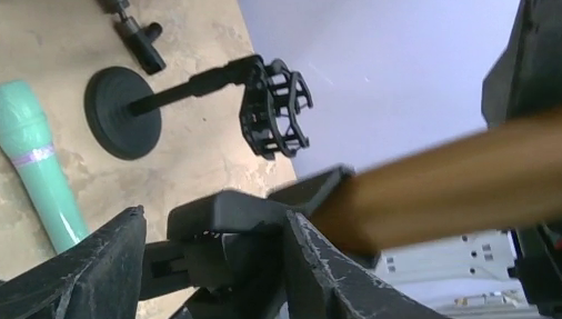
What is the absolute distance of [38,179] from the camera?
15.54 inches

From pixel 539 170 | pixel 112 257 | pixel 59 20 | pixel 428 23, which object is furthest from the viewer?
pixel 428 23

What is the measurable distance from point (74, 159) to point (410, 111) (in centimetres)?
59.0

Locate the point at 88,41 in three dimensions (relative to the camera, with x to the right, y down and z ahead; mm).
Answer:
(-218, -133, 518)

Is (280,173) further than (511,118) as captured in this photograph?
Yes

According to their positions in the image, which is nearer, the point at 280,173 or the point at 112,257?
the point at 112,257

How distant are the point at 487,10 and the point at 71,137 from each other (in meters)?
0.655

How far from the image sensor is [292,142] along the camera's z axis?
0.493m

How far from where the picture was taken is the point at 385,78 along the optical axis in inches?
33.80

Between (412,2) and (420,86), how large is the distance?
0.461 feet

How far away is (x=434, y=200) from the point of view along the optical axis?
0.515 ft

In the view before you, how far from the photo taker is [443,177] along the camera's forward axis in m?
0.155

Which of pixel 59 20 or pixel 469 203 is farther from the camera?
pixel 59 20

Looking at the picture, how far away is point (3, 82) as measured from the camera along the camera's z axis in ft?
1.355

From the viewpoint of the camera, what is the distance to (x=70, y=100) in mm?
478

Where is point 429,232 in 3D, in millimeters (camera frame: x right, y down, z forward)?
(49, 24, 166)

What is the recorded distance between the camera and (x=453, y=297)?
2.123 feet

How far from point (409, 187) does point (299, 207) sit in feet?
0.126

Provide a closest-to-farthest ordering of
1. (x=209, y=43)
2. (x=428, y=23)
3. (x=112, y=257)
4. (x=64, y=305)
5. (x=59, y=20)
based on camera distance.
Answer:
(x=64, y=305) < (x=112, y=257) < (x=59, y=20) < (x=209, y=43) < (x=428, y=23)

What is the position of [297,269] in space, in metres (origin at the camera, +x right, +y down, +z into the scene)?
(0.003, 0.025, 0.111)

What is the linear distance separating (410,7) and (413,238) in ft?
2.363

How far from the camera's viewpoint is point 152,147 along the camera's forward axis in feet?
1.837

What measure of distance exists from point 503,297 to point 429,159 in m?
0.561
